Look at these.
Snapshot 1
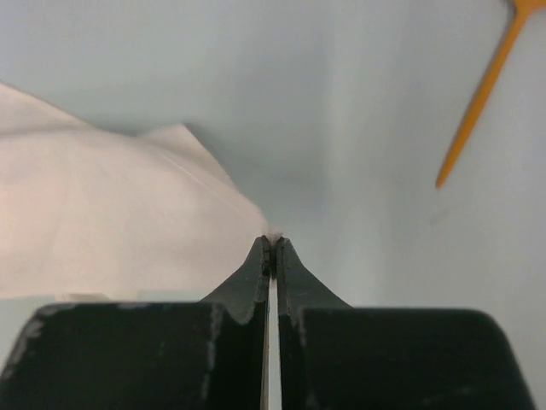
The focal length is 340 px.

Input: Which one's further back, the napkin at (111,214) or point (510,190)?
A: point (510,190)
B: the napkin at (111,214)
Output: B
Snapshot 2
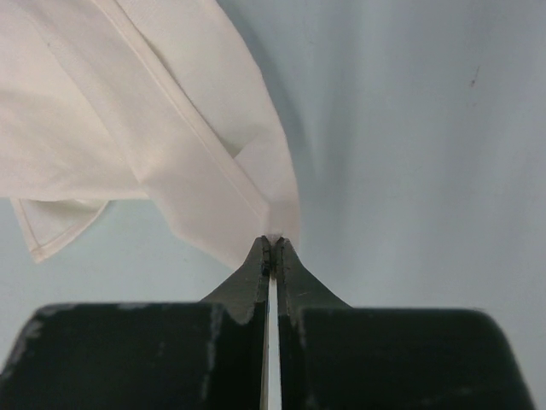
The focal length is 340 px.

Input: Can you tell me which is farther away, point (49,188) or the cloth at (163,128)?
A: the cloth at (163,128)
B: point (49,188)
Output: B
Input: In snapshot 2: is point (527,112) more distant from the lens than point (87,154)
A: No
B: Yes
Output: A
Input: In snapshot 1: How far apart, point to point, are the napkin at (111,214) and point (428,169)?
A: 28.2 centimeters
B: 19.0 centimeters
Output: A
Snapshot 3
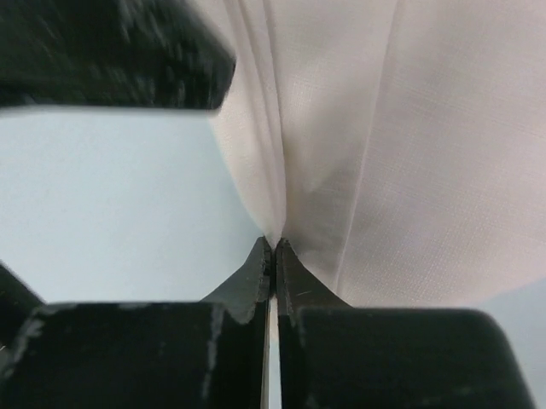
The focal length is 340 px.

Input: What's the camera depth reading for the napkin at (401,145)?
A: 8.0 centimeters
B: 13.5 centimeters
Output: B
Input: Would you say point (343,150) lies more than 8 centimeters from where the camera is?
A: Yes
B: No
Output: A
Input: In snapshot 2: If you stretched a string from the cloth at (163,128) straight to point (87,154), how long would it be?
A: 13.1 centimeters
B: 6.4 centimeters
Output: B
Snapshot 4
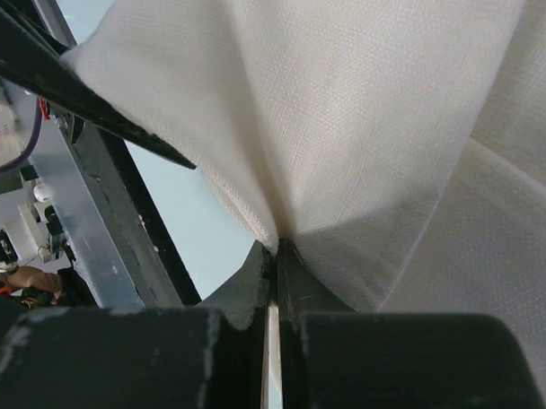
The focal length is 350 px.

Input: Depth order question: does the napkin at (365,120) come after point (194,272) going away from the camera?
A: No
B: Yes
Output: A
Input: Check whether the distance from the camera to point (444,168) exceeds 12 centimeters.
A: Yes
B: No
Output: B
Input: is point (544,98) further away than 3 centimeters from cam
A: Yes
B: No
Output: A
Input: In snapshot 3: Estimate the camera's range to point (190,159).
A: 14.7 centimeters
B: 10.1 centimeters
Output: A
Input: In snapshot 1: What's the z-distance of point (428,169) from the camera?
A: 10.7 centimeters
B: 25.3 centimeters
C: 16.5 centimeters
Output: B
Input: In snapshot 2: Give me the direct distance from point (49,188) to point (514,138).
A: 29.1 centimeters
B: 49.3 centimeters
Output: A
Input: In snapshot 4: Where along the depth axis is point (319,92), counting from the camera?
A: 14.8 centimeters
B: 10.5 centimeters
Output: B
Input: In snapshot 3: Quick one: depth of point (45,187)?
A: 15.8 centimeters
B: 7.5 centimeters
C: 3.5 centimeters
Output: A
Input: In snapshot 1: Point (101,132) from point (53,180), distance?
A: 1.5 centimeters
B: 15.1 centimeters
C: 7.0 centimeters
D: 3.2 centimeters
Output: C
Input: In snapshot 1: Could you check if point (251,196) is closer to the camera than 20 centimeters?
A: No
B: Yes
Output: A
